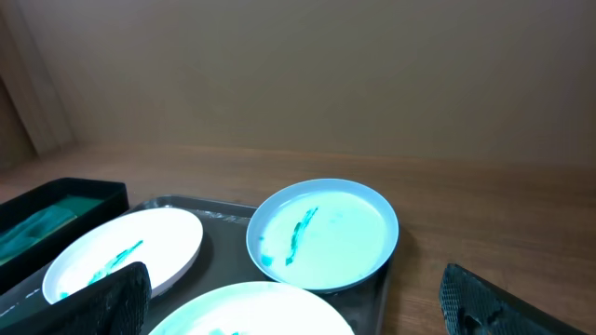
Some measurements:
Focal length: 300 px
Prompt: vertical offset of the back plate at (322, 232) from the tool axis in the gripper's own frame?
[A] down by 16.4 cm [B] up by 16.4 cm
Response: A

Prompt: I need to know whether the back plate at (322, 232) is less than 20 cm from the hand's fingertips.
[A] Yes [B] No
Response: B

